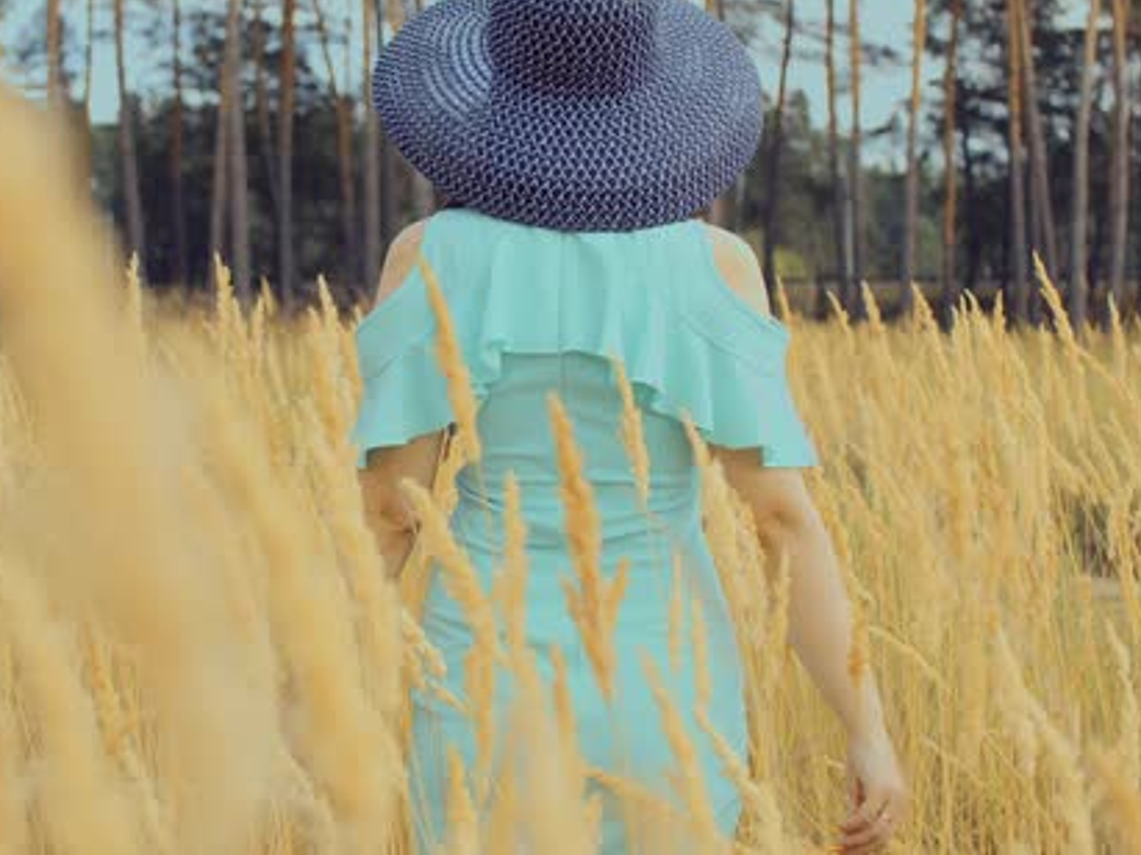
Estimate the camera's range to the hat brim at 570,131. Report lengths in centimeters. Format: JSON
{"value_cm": 237.2}
